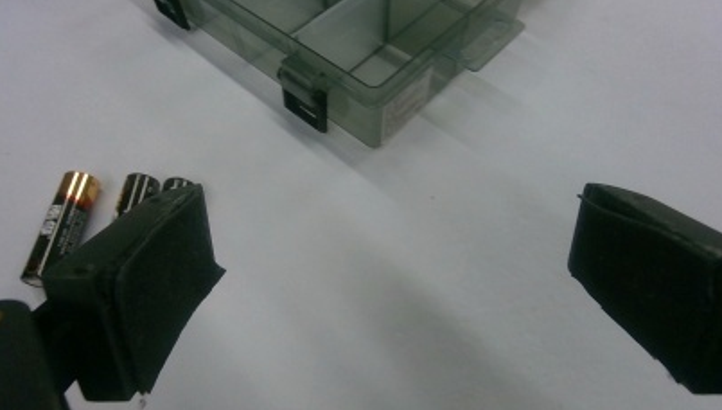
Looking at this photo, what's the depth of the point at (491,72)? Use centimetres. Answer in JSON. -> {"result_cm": 21.5}
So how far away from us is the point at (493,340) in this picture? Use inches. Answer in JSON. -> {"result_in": 5.7}
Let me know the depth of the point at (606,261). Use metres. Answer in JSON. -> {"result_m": 0.079}
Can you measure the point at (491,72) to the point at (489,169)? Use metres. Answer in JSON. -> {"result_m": 0.066}
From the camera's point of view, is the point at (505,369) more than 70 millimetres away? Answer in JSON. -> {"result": true}
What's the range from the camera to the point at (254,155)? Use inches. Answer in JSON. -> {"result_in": 7.4}
